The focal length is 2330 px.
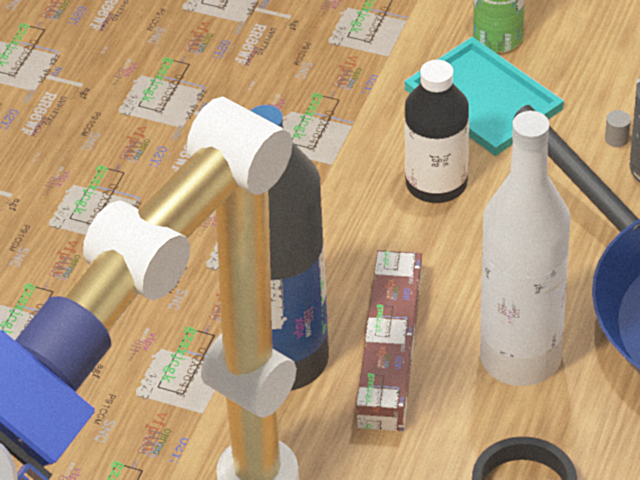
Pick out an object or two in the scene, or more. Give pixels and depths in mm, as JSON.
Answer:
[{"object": "bottle", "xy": [436, 136], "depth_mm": 2234}, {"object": "box", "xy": [389, 341], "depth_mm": 2138}]

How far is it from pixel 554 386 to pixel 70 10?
150.0cm

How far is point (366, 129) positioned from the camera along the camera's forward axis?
237.6cm

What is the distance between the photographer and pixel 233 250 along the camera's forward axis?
5.974ft

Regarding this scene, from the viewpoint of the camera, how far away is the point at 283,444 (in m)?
2.06

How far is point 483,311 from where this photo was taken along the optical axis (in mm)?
2107

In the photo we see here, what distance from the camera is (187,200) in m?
1.74

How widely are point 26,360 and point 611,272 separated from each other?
0.72 meters

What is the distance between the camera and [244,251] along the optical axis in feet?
5.97

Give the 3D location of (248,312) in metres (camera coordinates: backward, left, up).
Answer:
(-1.870, 0.057, -0.058)

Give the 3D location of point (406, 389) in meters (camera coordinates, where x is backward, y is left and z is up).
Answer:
(-2.111, -0.078, -0.136)

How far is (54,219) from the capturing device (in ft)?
10.34

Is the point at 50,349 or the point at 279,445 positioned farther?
the point at 279,445

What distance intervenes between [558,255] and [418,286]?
0.20 metres

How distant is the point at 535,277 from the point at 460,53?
0.47m

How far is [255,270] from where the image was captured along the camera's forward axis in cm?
183.8

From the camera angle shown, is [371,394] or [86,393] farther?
[86,393]

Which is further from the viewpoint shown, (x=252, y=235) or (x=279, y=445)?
(x=279, y=445)
